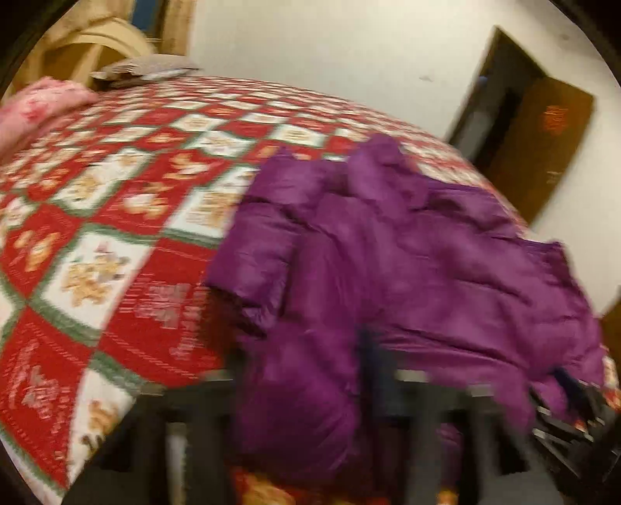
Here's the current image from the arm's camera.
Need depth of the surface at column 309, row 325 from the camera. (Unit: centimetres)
It's about 9.6 centimetres away.
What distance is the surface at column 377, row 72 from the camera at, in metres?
The depth is 1.475 metres.
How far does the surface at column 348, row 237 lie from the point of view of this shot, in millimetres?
131 millimetres, roughly.
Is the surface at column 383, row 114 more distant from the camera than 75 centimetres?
yes
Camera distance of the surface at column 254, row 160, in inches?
Depth: 10.7 inches.
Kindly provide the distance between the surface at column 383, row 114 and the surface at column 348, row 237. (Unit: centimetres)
I get 120.7 centimetres.
